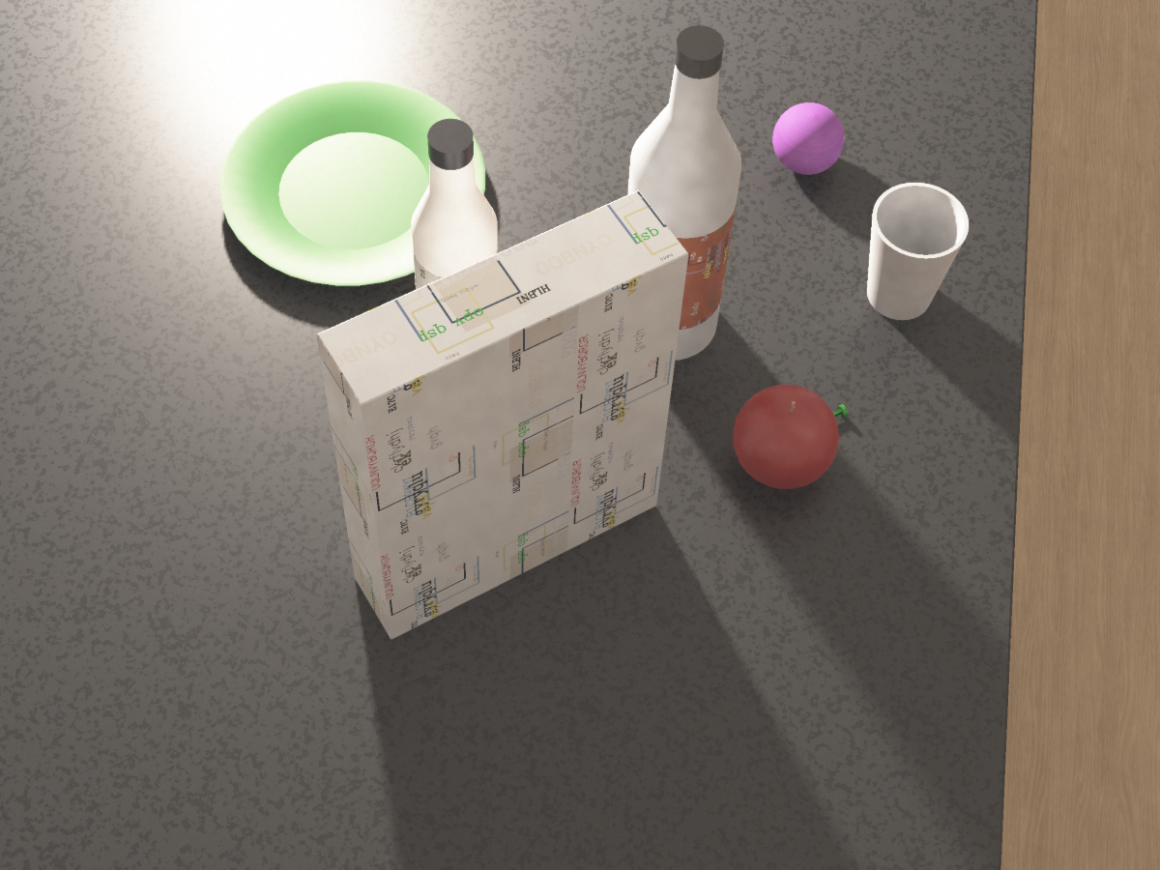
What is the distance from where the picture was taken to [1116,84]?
103.01 inches

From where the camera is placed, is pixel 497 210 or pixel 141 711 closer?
pixel 141 711

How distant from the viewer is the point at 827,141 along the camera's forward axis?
148.0 centimetres

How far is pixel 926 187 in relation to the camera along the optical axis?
1.40m

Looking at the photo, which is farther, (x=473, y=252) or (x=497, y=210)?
(x=497, y=210)

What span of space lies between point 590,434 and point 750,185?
385 millimetres

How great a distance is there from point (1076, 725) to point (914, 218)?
889 mm

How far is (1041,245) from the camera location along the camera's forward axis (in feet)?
8.08

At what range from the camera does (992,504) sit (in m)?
1.36

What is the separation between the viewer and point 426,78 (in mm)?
1565

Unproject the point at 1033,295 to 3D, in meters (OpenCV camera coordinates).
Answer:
(0.583, -0.180, 2.420)

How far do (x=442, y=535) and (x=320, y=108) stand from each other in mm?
472

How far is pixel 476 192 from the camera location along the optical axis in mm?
1277

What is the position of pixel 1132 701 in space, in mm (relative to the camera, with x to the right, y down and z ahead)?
(623, 300, 2123)

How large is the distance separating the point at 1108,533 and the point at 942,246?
3.028 feet

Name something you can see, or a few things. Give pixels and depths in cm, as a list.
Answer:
- box [505, 410]: 113.0 cm
- cup [916, 232]: 143.7 cm

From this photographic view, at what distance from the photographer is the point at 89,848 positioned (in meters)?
1.21

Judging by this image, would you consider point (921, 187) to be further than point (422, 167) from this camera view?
No
